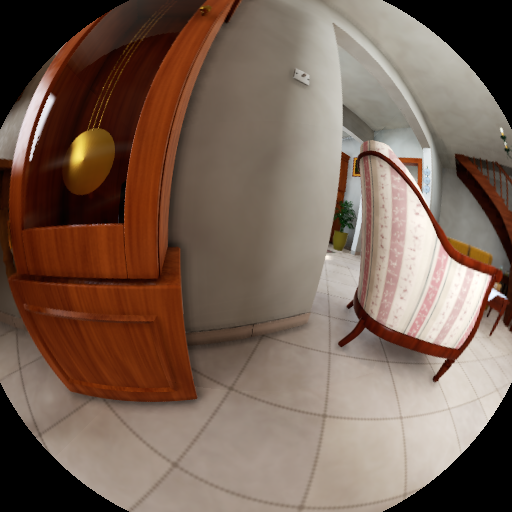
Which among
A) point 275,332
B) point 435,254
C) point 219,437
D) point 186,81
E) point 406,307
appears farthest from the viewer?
point 275,332

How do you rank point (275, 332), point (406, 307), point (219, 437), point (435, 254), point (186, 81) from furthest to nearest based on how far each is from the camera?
point (275, 332) → point (406, 307) → point (435, 254) → point (219, 437) → point (186, 81)

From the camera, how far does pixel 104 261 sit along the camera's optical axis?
0.214m

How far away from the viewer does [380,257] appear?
0.545 m

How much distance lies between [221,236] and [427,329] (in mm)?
875

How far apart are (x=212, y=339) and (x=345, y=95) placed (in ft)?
11.357

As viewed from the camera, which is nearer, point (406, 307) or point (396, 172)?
point (396, 172)

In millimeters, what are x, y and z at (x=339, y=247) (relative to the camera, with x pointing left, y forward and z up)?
(-1672, 3170, 170)

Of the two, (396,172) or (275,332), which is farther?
(275,332)

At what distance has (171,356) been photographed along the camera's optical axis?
0.304 meters

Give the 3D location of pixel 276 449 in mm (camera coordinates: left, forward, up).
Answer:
(-55, 248, -523)

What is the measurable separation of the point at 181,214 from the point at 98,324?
370 mm

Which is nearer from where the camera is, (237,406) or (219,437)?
(219,437)

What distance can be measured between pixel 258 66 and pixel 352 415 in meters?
1.296

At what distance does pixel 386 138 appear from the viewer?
212.7 centimetres

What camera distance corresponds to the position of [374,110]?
1.680m

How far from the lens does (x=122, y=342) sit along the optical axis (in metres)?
0.247

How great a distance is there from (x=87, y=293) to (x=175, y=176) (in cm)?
38.1

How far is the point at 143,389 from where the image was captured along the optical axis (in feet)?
0.964

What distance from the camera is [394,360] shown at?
1.804 ft

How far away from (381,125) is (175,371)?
4208mm

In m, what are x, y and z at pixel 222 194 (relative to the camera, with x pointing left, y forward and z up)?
(0.103, 0.501, 0.190)

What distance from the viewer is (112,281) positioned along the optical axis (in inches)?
9.02
